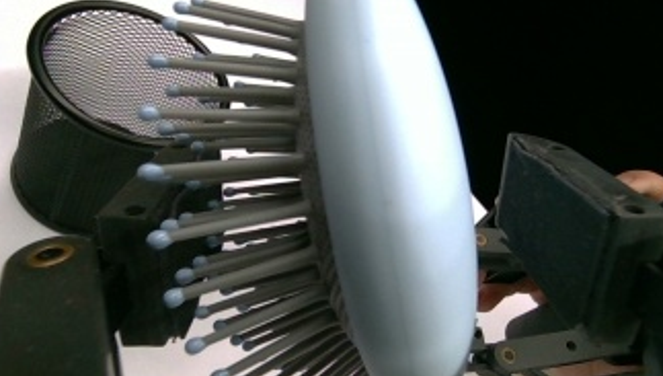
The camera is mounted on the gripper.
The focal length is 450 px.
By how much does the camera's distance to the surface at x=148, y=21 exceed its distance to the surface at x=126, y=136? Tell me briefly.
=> 4.7 centimeters.
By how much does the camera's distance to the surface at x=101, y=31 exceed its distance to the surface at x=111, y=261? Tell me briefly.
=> 14.3 centimeters.
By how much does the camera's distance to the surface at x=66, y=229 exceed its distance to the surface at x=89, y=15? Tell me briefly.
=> 3.2 centimeters.
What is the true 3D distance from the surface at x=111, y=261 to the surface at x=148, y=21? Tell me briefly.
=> Somewhere around 19.2 centimeters.
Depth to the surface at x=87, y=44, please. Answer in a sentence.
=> The surface at x=87, y=44 sits about 22.2 centimeters away.
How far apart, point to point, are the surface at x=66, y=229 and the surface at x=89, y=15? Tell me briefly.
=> roughly 11.4 centimeters
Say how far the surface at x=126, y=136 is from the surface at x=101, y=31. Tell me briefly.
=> Looks like 7.6 centimeters.
